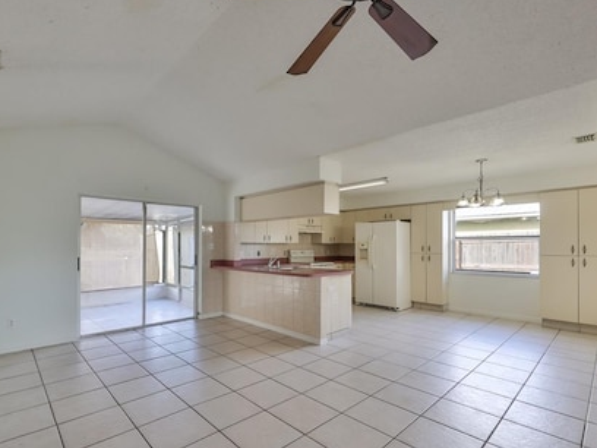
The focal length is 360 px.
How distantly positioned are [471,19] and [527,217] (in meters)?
4.83

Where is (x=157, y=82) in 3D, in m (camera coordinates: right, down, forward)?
(-1.47, -1.47, 3.61)

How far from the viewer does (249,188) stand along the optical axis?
5.95 meters

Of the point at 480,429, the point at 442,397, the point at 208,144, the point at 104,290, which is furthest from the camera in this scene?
the point at 104,290

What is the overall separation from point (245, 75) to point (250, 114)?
759 mm

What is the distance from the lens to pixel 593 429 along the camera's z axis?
2.72 metres

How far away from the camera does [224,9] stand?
7.78 ft

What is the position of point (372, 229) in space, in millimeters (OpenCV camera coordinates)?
(1427, 68, 7102)

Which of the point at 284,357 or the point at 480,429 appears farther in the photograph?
the point at 284,357

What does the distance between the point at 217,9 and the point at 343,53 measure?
0.99 metres

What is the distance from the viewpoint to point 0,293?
13.9 ft

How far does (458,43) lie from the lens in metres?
2.44

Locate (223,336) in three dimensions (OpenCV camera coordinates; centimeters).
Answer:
(-106, 153, 512)

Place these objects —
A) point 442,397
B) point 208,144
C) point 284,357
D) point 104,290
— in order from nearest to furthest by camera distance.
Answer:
point 442,397 → point 284,357 → point 208,144 → point 104,290

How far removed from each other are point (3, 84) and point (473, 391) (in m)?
4.83

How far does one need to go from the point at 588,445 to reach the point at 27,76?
16.2 feet

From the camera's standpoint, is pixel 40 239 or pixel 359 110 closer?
pixel 359 110

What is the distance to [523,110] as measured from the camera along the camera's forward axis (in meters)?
3.25

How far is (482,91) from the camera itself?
2.90 metres

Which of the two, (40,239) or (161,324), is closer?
(40,239)

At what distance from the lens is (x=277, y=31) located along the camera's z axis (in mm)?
2568

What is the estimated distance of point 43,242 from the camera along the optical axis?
4.55 metres

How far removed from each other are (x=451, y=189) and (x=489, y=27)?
14.4ft
